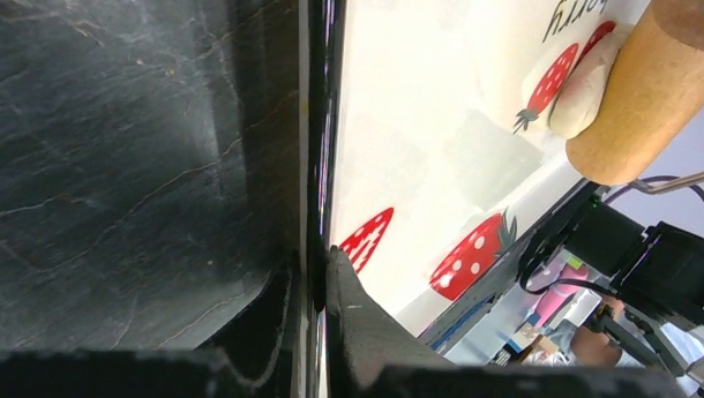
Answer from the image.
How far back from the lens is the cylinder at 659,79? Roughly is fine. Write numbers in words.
twenty-one centimetres
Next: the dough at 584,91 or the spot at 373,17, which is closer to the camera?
the spot at 373,17
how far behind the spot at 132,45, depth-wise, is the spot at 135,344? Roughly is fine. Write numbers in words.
four centimetres
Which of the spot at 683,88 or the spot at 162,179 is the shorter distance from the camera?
the spot at 162,179
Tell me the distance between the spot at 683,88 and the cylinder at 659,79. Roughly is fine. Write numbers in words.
one centimetre
